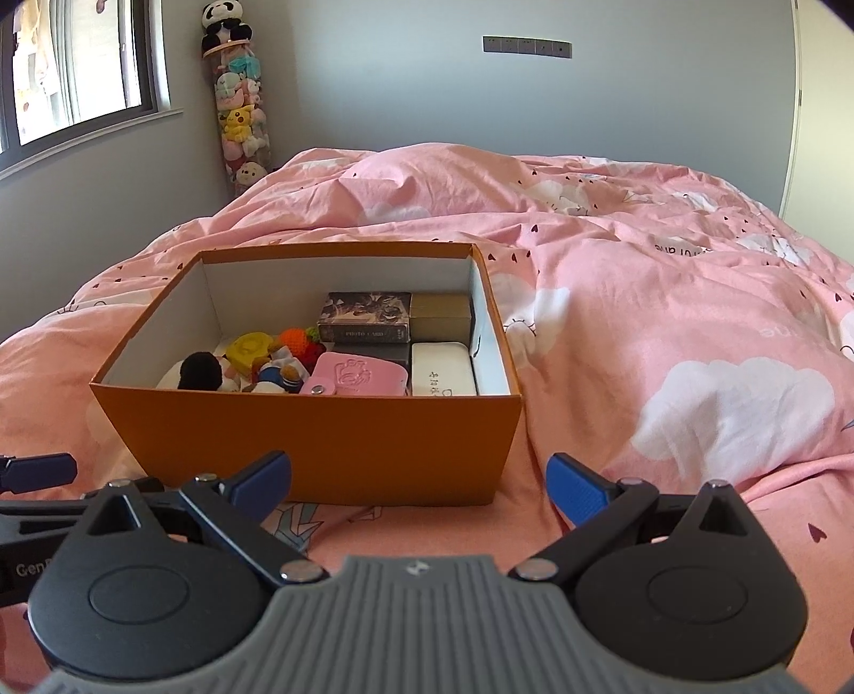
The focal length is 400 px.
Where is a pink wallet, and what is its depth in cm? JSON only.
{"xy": [355, 375], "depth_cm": 31.3}
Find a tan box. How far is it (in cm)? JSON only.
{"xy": [442, 315], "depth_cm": 37.6}
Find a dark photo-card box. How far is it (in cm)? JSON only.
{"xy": [365, 316], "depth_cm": 37.3}
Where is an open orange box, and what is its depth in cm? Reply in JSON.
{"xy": [320, 438], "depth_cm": 23.2}
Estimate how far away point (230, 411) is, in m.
0.217
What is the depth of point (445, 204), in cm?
66.2
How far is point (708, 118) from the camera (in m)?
1.404
